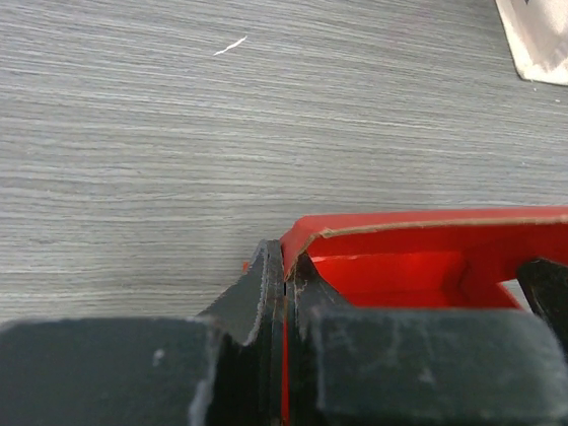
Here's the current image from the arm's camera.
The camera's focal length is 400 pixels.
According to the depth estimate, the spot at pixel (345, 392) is 3.3 cm from the camera.
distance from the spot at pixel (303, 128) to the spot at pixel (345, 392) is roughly 21.7 cm
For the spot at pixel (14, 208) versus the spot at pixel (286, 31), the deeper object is the spot at pixel (286, 31).
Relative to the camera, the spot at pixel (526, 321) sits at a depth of 3.4 cm.
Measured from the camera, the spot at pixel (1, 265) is 18.1 cm away.
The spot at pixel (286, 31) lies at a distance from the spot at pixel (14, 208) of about 18.6 cm.
